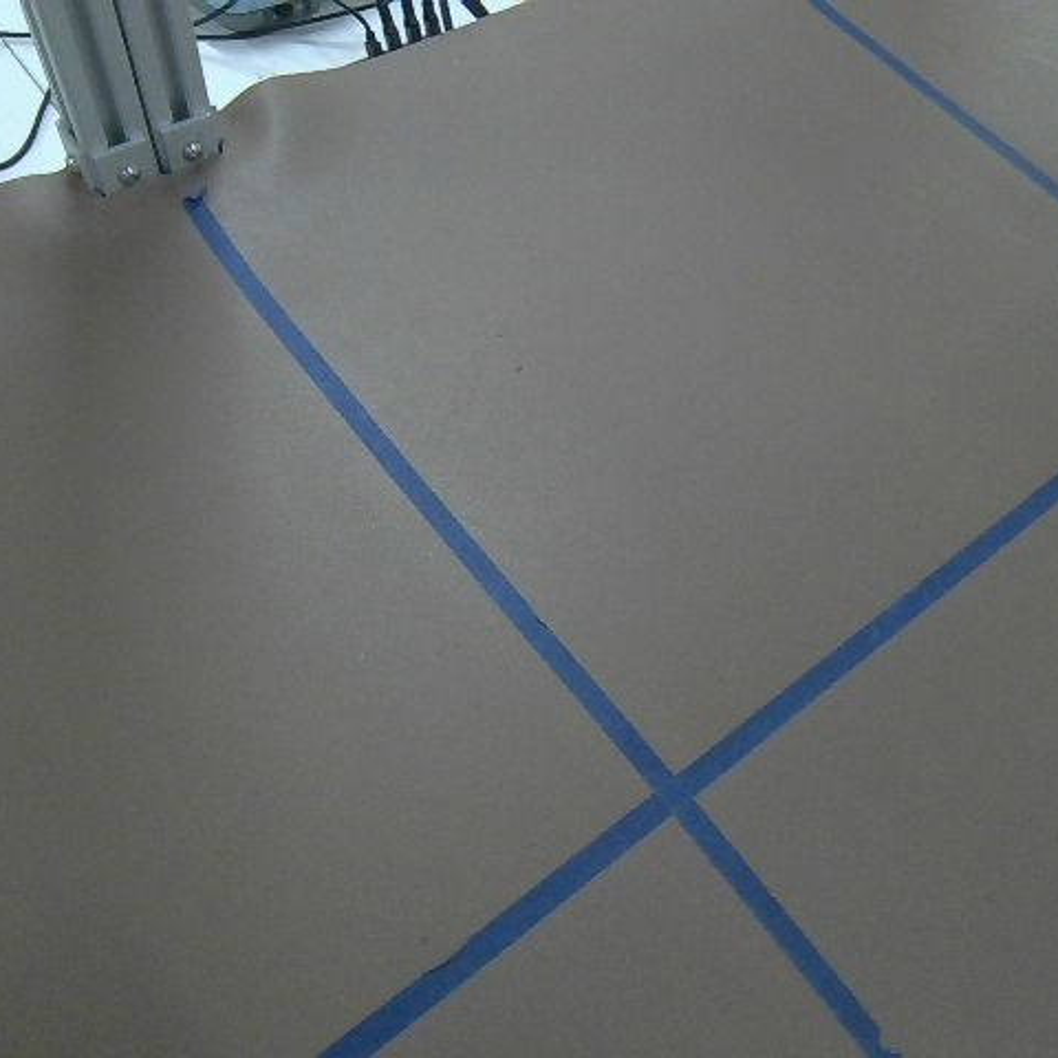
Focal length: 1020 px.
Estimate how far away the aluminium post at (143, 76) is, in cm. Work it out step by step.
True size ≈ 6.5 cm
Edges: (54, 99), (200, 62)
Size in the image = sqrt((200 - 54)^2 + (99 - 62)^2) = 151 px
Distance from the camera = focal length * true size / size in the image = 1020 * 6.5 / 151 = 43.9 cm
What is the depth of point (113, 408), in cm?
42.3
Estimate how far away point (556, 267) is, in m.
0.490
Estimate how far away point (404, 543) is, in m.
0.407
